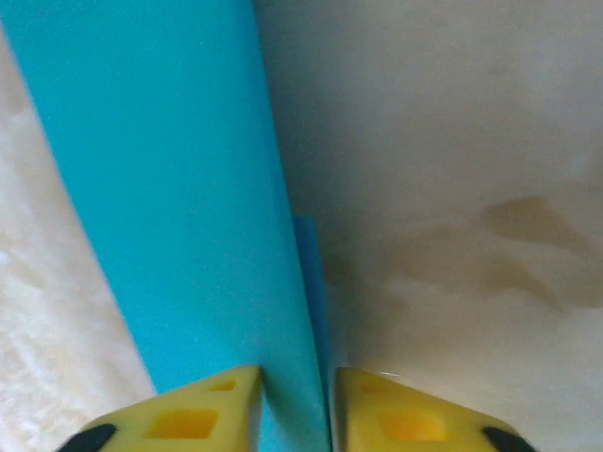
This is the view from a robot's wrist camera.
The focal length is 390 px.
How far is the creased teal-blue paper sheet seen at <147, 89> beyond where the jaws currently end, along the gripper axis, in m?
Around 0.016 meters to go.
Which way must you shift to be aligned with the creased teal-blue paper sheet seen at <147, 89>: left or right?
I'm going with left.
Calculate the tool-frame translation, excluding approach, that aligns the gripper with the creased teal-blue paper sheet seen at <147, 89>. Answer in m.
Shift 0.031 meters left and 0.065 meters up.
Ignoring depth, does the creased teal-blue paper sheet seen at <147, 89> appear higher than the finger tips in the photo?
Yes.
